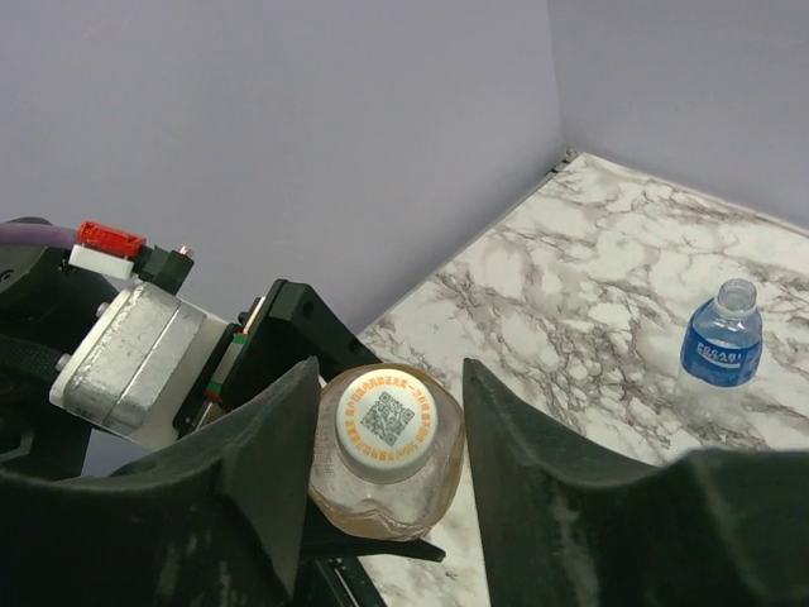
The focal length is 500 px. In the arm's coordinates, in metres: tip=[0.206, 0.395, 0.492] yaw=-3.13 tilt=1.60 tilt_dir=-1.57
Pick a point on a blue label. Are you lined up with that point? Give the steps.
Blue label: at (721, 339)
Spot straight below the gripper: below the image
Error right in the image ≈ 0.198 m
Error up in the image ≈ 0.180 m
Image right, in the arm's axes = (cos(yaw), sin(yaw)) = (cos(-3.13), sin(-3.13)) = (-1.000, -0.012)
Image up, in the arm's axes = (-sin(yaw), cos(yaw)) = (0.012, -1.000)
Move = error right * image right + error up * image up = 0.198 * (-1.000, -0.012) + 0.180 * (0.012, -1.000) = (-0.196, -0.182) m
Target = tip + move = (0.206, 0.395) + (-0.196, -0.182) = (0.010, 0.213) m
Length of the move = sqrt((-0.196)^2 + (-0.182)^2) = 0.267 m
Lined up (within 0.02 m)? 0.267 >= 0.02, so no
